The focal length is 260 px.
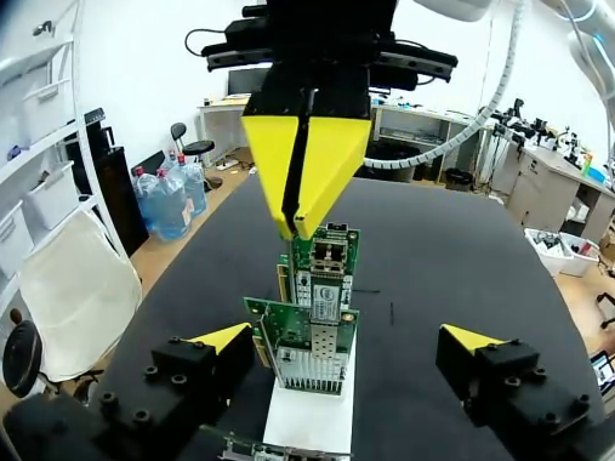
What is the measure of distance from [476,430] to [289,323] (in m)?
0.231

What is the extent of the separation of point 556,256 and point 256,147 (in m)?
1.997

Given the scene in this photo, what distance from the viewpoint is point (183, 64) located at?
195.9 centimetres

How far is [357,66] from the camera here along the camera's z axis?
110 millimetres

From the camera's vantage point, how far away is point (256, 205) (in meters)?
0.525

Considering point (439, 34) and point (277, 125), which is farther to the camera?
point (439, 34)

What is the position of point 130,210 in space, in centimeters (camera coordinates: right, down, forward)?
(-128.4, -14.5, 151.0)

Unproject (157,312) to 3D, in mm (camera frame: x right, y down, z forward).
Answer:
(-213, 110, 298)

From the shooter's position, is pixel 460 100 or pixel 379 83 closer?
pixel 379 83

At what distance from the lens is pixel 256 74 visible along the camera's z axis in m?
2.671

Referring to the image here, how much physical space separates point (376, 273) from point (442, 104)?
2751 mm

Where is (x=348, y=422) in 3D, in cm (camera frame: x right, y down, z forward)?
(3.2, 18.0, 18.7)

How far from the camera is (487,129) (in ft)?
6.099

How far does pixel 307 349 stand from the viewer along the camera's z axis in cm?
15.9

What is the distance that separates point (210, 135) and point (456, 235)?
9.600ft

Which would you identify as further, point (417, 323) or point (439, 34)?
point (439, 34)

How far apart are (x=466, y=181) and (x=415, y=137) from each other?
70.7cm

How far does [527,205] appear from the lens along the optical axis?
54.10 inches

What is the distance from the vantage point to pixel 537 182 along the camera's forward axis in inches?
48.56

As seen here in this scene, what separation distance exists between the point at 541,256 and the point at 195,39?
11.914 ft

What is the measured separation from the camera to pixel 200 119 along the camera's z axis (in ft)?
8.140

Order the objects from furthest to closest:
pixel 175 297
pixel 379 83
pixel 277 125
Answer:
pixel 175 297 → pixel 379 83 → pixel 277 125

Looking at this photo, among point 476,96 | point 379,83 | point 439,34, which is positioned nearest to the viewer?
point 379,83
